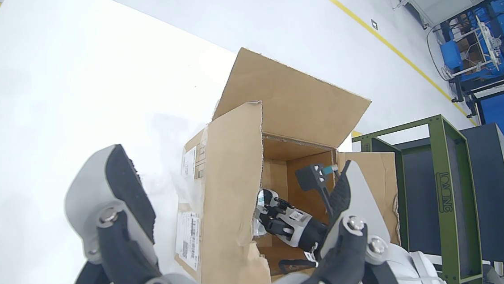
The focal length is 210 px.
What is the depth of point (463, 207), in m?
0.909
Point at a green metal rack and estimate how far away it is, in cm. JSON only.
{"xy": [452, 174], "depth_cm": 83.9}
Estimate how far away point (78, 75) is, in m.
0.398
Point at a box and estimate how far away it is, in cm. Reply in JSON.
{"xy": [278, 121], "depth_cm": 37.5}
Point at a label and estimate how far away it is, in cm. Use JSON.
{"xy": [188, 221], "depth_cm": 35.8}
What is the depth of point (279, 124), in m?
0.382
